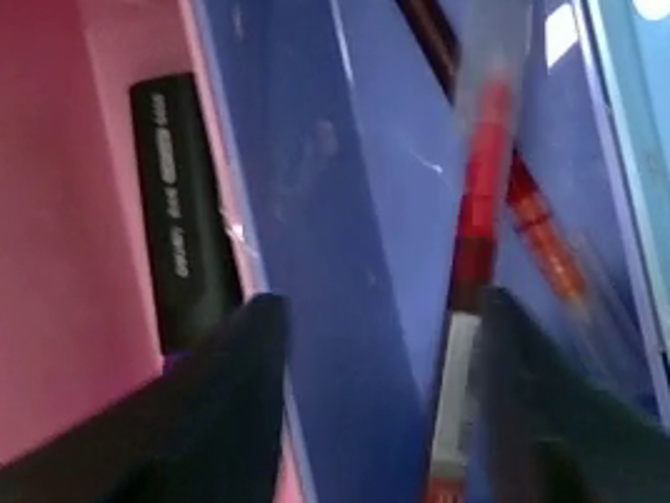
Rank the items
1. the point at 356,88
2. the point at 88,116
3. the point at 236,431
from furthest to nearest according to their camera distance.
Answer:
the point at 88,116
the point at 356,88
the point at 236,431

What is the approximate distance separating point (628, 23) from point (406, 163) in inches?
2.54

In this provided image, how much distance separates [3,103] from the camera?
0.794 feet

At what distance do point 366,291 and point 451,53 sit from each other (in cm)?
6.1

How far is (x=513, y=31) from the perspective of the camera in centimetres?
23.5

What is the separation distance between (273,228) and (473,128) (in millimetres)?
63

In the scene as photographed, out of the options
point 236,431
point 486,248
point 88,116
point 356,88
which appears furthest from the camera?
point 88,116

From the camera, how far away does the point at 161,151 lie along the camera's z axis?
10.23 inches

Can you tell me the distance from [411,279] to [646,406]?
6.5 centimetres

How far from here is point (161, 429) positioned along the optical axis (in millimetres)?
95

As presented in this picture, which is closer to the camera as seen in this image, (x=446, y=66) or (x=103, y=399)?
(x=446, y=66)

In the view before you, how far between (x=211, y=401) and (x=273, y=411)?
0.03 metres

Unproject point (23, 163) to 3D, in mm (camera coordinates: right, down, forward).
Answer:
(-75, -22, 246)

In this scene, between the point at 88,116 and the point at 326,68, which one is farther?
the point at 88,116

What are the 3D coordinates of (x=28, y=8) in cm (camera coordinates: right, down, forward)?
(-7.7, -6.2, 25.3)

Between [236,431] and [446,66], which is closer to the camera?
[236,431]

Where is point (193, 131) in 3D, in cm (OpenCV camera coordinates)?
(-3.6, -3.1, 25.6)

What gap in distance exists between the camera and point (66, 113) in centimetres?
26.3

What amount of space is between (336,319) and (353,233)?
2.6 centimetres

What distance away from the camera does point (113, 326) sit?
0.886 feet

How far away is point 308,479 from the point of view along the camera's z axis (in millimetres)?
197

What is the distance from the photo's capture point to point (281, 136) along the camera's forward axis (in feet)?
0.70

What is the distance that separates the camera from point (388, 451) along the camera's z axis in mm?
236
